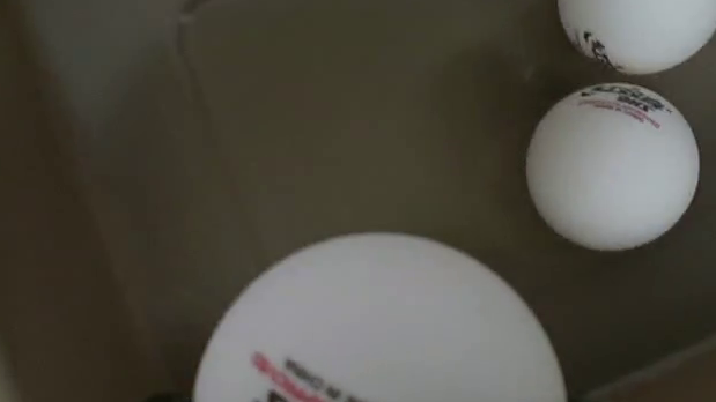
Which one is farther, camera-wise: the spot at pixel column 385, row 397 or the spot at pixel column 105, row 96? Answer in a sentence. In terms of distance to the camera, between the spot at pixel column 385, row 397 and the spot at pixel column 105, row 96 the larger belongs to the spot at pixel column 105, row 96.
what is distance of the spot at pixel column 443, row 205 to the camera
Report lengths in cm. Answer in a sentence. The image puts the spot at pixel column 443, row 205 at a depth of 27.0 cm.
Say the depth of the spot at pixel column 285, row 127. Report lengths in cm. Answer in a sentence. In this image, the depth of the spot at pixel column 285, row 127 is roughly 26.4 cm.
